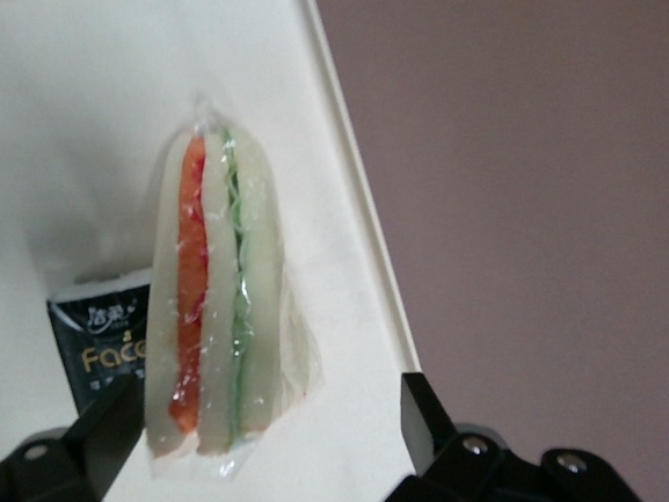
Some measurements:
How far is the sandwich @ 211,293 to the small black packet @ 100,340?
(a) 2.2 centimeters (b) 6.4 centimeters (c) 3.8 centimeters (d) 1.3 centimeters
(b) 6.4 centimeters
